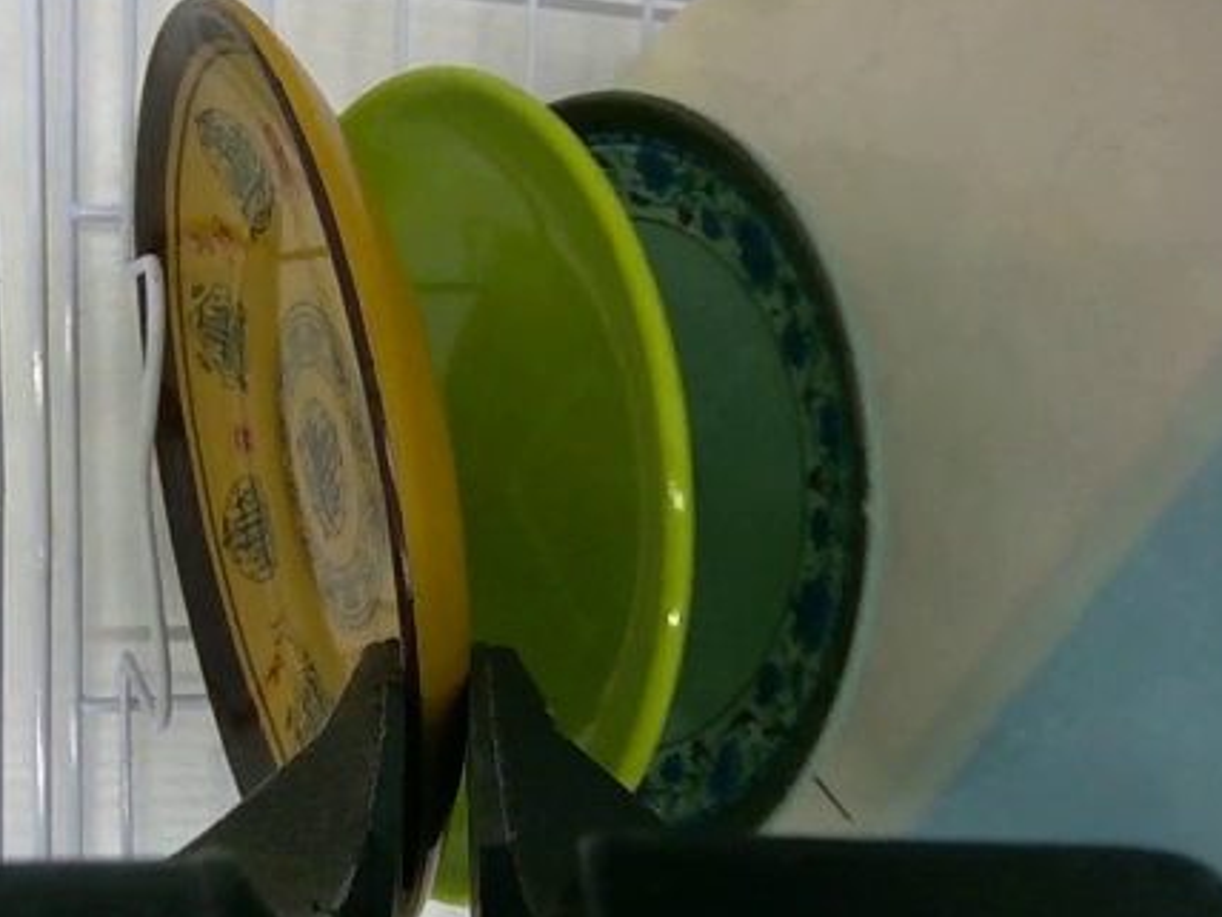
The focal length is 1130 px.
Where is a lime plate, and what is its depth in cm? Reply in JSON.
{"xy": [521, 401], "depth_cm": 17.7}
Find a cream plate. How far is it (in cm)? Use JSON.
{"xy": [1029, 232], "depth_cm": 16.9}
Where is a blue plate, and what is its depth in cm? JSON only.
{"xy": [1203, 749], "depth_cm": 15.1}
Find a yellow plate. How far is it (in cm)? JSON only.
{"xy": [278, 458], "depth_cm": 19.5}
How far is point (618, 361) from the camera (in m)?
0.16
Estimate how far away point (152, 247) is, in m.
0.22
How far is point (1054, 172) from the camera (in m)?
0.17
